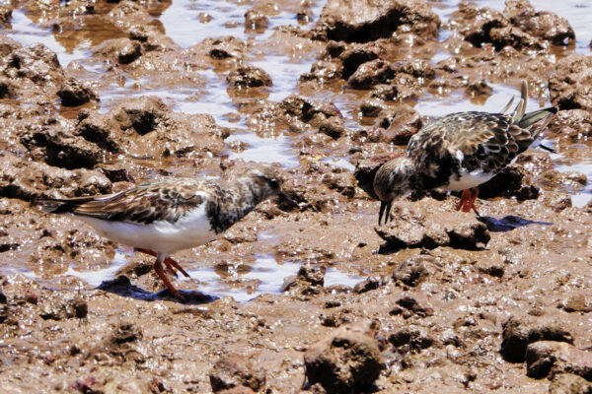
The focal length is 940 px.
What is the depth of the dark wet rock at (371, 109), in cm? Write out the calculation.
Opposite edges: (359, 108), (385, 108)
True span ≈ 37.8 cm
Apparent span = 385 - 359 = 26 px
Distance = focal length * true span / apparent span = 940 * 37.8 / 26 = 1366.6 cm
